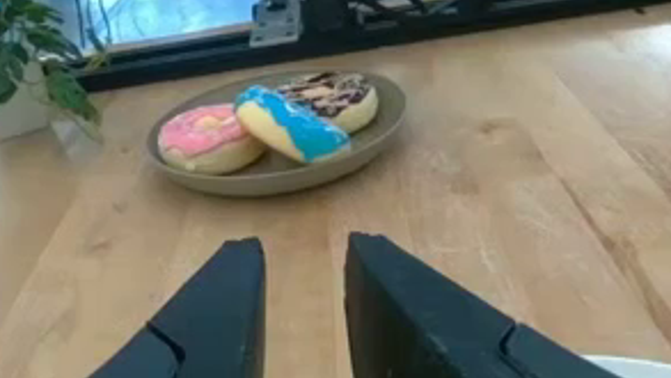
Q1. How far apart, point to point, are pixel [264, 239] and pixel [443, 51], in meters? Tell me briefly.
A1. About 0.315 metres.

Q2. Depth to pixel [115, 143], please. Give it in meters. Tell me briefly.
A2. Its depth is about 0.599 metres.

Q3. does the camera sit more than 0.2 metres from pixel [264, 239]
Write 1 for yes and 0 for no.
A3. 1

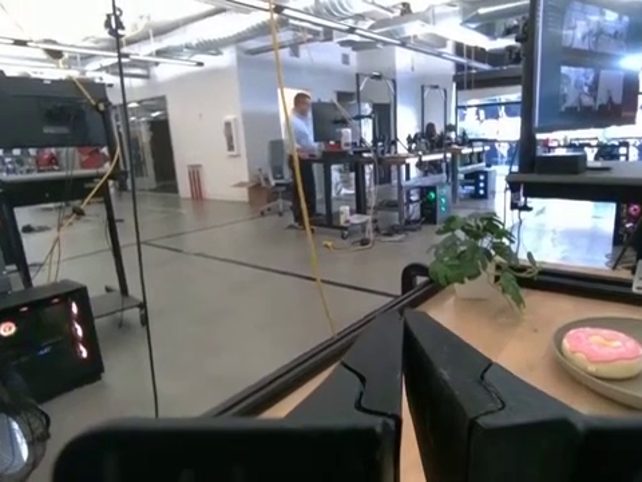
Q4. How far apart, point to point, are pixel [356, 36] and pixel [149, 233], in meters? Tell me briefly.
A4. About 3.230 metres.

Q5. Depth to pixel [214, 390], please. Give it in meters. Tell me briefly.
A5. Its depth is about 1.967 metres.

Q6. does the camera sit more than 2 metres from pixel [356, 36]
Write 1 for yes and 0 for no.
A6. 1

